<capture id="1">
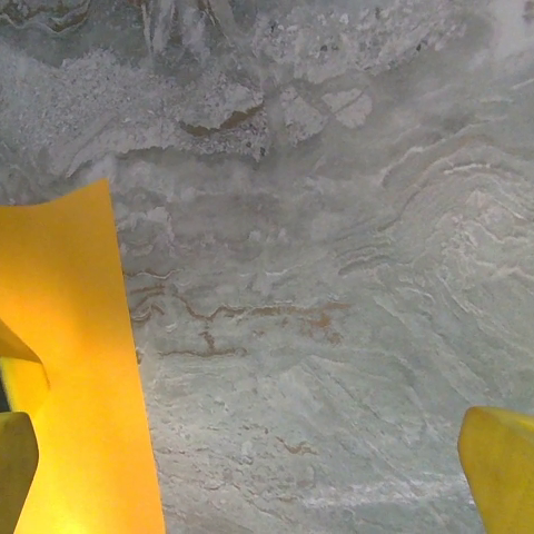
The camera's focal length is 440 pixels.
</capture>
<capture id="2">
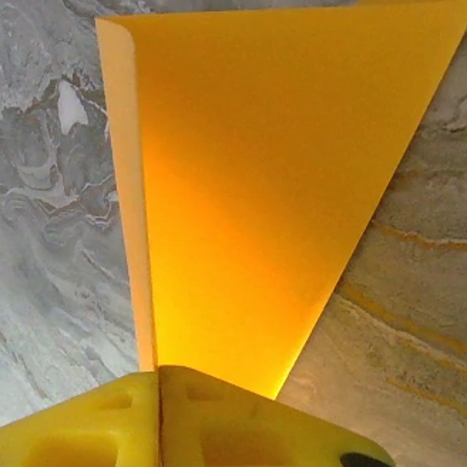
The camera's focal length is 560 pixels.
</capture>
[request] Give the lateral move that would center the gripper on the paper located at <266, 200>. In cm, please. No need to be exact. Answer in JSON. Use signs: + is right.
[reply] {"right_cm": 2}
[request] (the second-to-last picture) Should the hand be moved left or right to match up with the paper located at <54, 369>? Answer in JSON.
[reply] {"answer": "left"}
